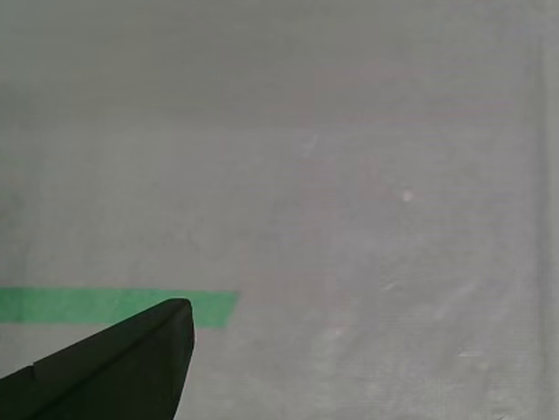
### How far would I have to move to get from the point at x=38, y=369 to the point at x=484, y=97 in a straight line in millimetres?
260

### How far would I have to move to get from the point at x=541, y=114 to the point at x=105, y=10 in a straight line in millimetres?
250

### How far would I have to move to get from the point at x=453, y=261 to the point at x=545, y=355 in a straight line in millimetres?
67

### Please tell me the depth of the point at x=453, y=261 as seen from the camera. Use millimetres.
269

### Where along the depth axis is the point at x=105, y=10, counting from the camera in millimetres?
320

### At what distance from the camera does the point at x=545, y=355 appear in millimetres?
255

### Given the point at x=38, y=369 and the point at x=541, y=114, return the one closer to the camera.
point at x=38, y=369

